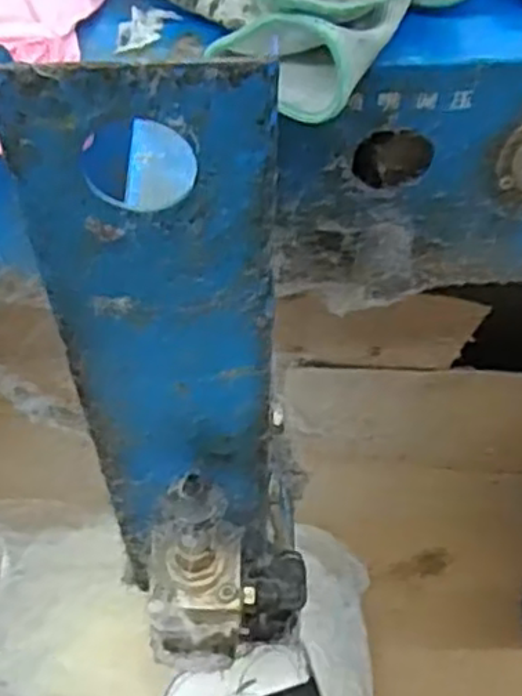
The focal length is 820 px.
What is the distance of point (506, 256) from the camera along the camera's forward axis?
48.1 centimetres

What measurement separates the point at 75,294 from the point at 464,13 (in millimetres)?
293

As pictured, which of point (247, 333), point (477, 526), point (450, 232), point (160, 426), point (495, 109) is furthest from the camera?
point (477, 526)

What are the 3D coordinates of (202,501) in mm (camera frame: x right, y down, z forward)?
(-19, 50, 262)

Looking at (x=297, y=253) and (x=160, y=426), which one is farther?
(x=297, y=253)

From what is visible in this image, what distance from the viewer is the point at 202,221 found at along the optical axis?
193mm

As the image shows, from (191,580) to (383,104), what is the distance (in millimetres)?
241

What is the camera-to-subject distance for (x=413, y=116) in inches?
16.13

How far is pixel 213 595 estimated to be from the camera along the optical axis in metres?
0.30

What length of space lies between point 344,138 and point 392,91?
3.1 cm

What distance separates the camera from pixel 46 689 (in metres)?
0.64

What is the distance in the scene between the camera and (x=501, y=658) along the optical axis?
65.3 centimetres

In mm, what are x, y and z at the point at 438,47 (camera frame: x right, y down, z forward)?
(83, -141, 402)

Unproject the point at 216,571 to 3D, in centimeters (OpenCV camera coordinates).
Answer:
(-1.7, 8.3, 30.3)

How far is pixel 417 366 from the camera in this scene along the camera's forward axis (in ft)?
2.23

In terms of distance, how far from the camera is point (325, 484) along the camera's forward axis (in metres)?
0.75

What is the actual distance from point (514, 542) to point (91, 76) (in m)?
0.65

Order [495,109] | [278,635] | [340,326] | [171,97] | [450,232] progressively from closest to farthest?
1. [171,97]
2. [278,635]
3. [495,109]
4. [450,232]
5. [340,326]

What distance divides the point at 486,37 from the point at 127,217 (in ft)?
0.92

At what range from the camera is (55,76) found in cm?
16.1

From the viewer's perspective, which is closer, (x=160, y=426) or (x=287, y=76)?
(x=160, y=426)

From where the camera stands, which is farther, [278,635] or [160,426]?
[278,635]

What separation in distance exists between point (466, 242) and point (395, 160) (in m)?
0.07
